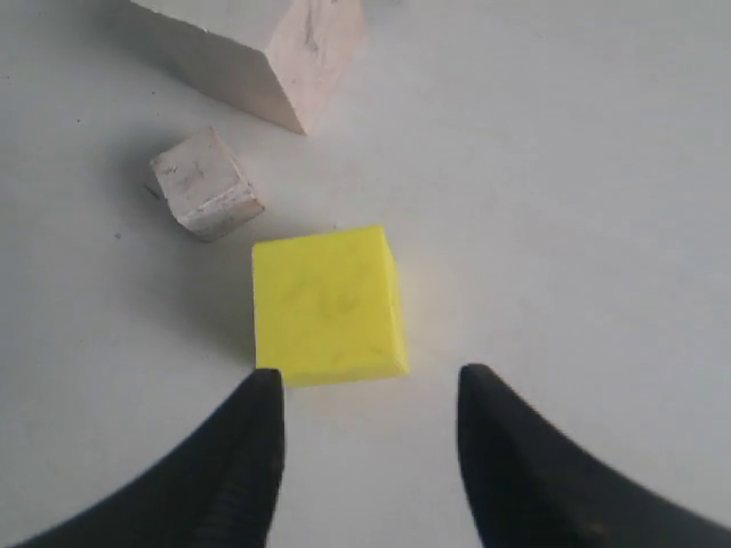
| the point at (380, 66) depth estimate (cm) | 34.3 |
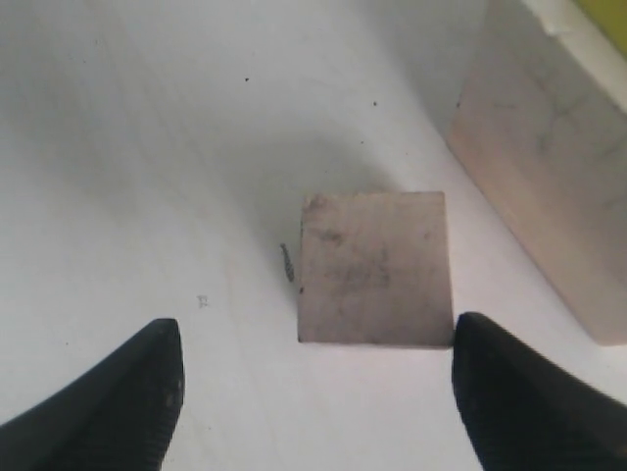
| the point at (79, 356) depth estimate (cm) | 16.8 |
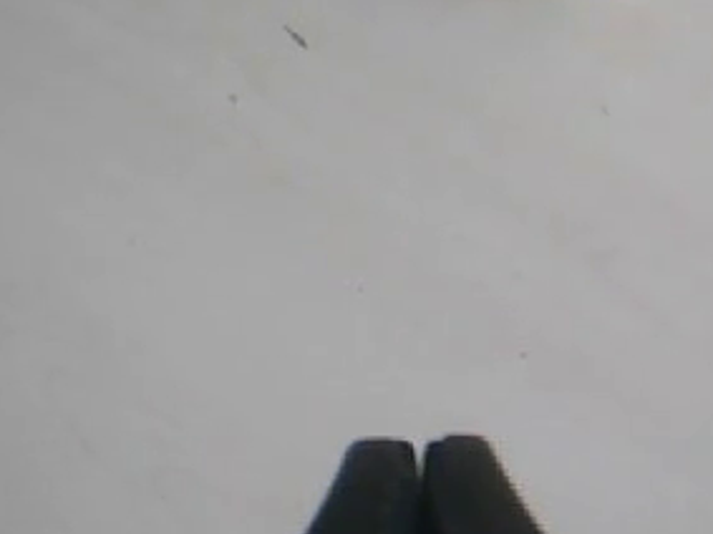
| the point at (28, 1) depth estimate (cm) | 48.1 |
